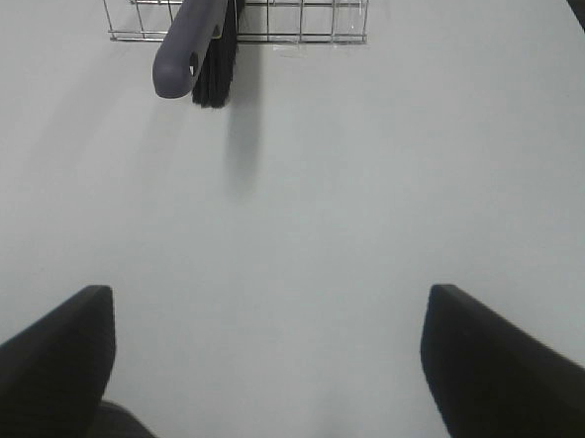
Input: You're looking through the wrist camera. How would you move to aim straight at the brush at <194, 31>? (Unit: cm) Round it. Write numbers in words.
Output: left: five centimetres, up: five centimetres
Input: How far forward along the approach axis does the brush at <194, 31> sit relative to the gripper's fingertips? (Unit: cm) Round it. Write numbers in words.
Output: twenty-nine centimetres
